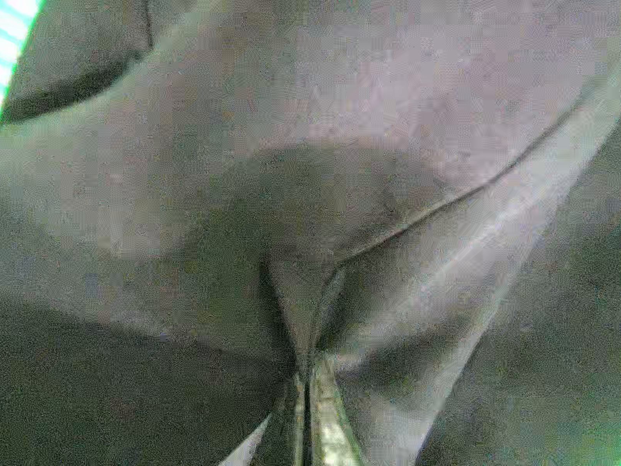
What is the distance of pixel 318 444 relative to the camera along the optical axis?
64 mm

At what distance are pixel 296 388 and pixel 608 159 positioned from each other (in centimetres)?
10.9

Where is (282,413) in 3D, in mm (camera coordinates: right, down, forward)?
(-8, 45, 71)

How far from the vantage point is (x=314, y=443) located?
0.215ft

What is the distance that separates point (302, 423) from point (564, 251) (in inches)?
3.65

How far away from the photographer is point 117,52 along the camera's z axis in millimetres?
74

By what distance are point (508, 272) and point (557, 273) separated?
13 mm

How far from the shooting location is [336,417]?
0.07 metres

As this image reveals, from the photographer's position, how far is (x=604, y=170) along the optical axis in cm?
7.5

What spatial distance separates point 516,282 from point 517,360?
0.03 metres

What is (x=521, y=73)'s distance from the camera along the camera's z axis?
6.6cm

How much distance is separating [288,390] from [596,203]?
105mm

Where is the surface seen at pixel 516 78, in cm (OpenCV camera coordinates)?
(5.3, -3.7, 6.6)

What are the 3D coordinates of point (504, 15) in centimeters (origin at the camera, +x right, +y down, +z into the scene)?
(4.6, -4.8, 6.0)

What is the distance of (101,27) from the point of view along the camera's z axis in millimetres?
72

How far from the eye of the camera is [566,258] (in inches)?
3.25

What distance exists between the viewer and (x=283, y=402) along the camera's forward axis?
0.07 meters
